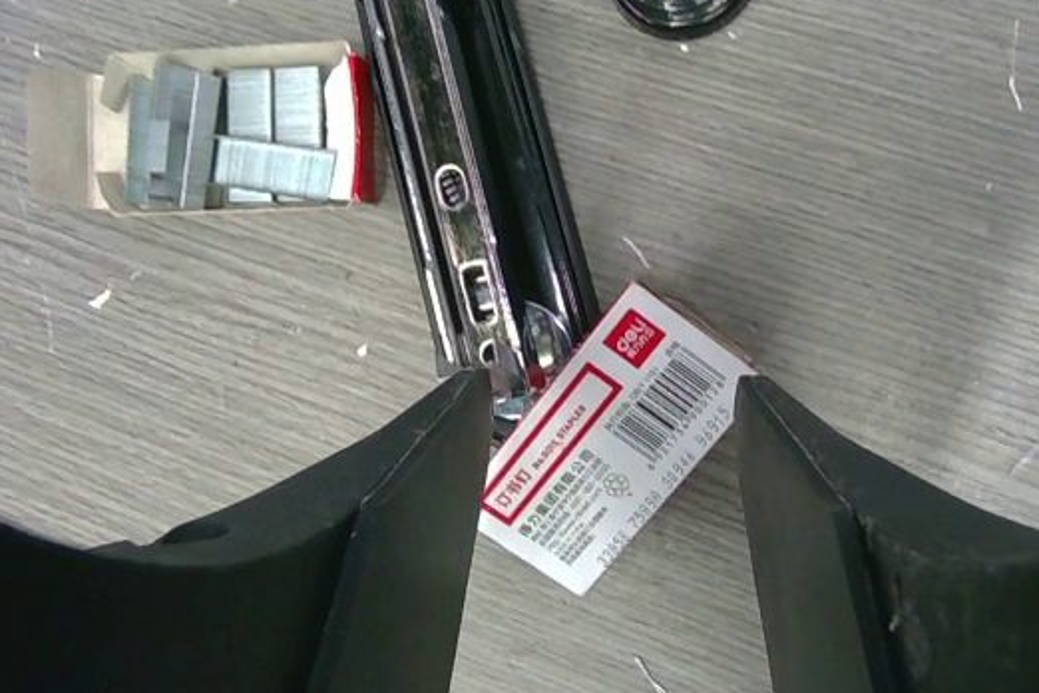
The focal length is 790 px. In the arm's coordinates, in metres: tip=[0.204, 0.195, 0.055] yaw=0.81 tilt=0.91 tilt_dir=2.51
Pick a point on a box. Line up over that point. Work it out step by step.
Box: pixel (639, 403)
Where the gripper would land: (627, 382)
Offset right in the image ≈ 0.003 m
Offset up in the image ≈ -0.004 m
Image right, in the arm's axes = (cos(yaw), sin(yaw)) = (cos(0.81), sin(0.81)) = (0.689, 0.724)
Image up, in the arm's axes = (-sin(yaw), cos(yaw)) = (-0.724, 0.689)
Move = offset right × image right + offset up × image up = 0.003 × (0.689, 0.724) + (-0.004) × (-0.724, 0.689) = (0.005, -0.001) m
Target = tip + move = (0.204, 0.195) + (0.005, -0.001) = (0.209, 0.194) m
Distance to move = √(0.005² + (-0.001)²) = 0.005 m
Lined up before moving (within 0.02 m)? 0.005 < 0.02, so yes
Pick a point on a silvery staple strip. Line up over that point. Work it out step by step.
Silvery staple strip: pixel (285, 170)
Where the gripper would land: (627, 382)
Offset right in the image ≈ -0.089 m
Offset up in the image ≈ 0.051 m
Image right, in the arm's axes = (cos(yaw), sin(yaw)) = (cos(0.81), sin(0.81)) = (0.689, 0.724)
Image up, in the arm's axes = (-sin(yaw), cos(yaw)) = (-0.724, 0.689)
Move = offset right × image right + offset up × image up = -0.089 × (0.689, 0.724) + 0.051 × (-0.724, 0.689) = (-0.098, -0.029) m
Target = tip + move = (0.204, 0.195) + (-0.098, -0.029) = (0.106, 0.166) m
Distance to move = √((-0.098)² + (-0.029)²) = 0.102 m
Lined up before moving (within 0.02 m)? 0.102 ≥ 0.02, so no
